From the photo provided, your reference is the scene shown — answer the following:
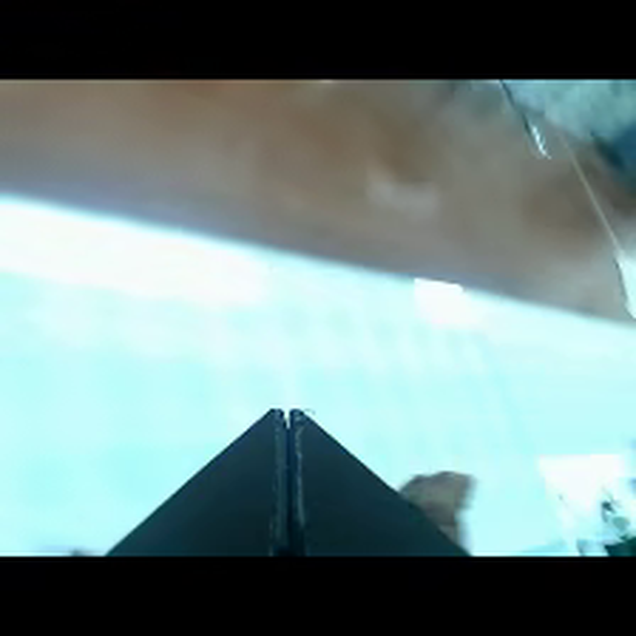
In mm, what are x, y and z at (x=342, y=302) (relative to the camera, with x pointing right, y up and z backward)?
(53, 31, -801)

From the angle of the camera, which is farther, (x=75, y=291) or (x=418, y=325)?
(x=418, y=325)

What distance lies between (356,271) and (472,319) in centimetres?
24.0

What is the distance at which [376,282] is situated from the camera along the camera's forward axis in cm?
86.7

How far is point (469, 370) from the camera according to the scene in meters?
0.929

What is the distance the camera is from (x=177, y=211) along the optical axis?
0.683m

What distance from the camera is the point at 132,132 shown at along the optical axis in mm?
686

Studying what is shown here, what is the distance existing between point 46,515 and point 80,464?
4.5 centimetres

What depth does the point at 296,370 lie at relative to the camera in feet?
2.300

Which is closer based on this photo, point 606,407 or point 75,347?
point 75,347

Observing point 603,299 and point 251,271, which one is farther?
point 603,299

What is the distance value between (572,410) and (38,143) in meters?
0.869

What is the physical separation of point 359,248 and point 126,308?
1.236 ft

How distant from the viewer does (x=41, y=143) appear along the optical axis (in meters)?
0.605

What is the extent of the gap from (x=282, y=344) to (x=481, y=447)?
327mm

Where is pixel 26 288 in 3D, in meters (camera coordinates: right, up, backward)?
(-0.211, 0.032, -0.533)

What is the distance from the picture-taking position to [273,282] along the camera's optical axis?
73.4 centimetres

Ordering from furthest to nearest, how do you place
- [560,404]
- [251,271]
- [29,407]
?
[560,404] → [251,271] → [29,407]

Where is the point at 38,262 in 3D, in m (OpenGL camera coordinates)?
(-0.208, 0.054, -0.549)

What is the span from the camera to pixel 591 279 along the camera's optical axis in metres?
1.405

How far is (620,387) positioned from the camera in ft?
4.108

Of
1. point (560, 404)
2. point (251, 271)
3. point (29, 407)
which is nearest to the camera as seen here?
point (29, 407)

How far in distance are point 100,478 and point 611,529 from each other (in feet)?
2.607
